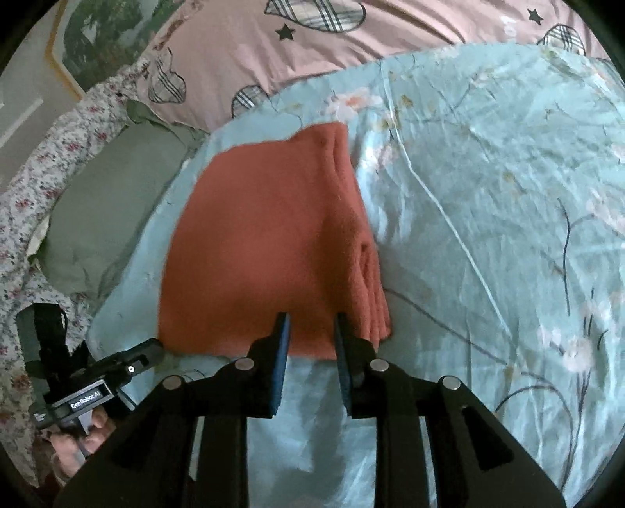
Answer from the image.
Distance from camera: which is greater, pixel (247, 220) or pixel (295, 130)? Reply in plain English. The farther one is pixel (295, 130).
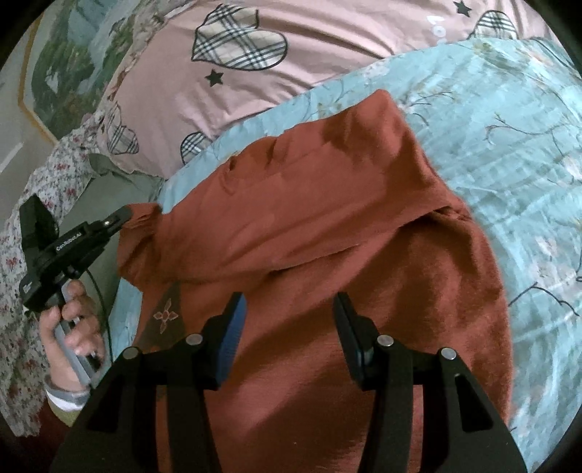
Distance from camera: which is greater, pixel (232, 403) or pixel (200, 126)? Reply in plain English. The farther one is pixel (200, 126).
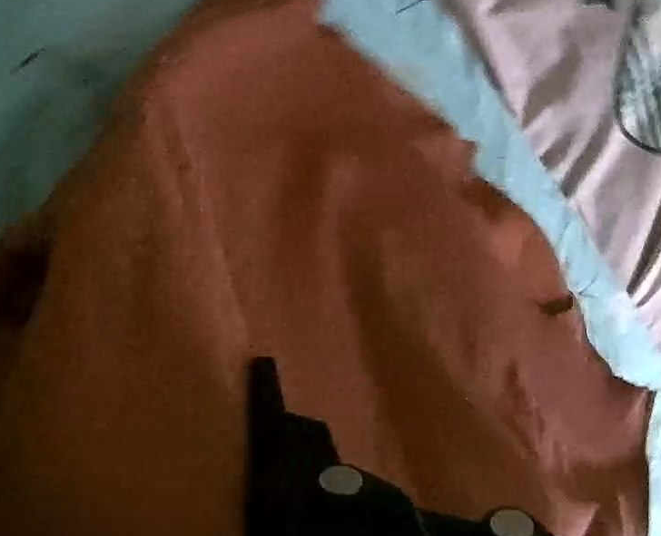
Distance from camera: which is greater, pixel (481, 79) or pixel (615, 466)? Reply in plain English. The farther one is pixel (481, 79).
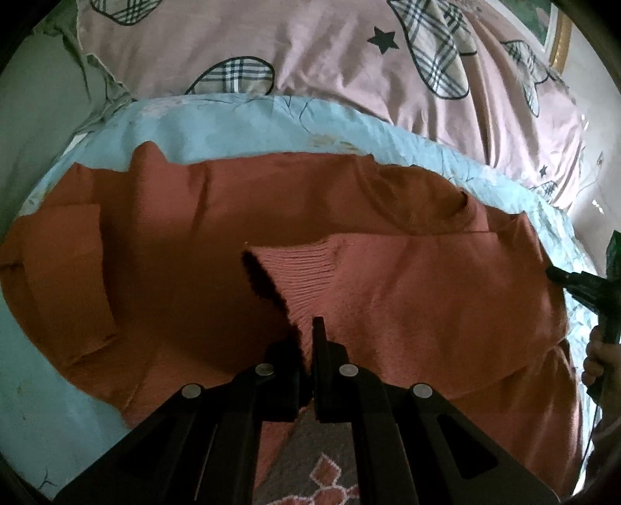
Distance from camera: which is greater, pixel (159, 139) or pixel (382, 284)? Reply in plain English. The farther one is pixel (159, 139).
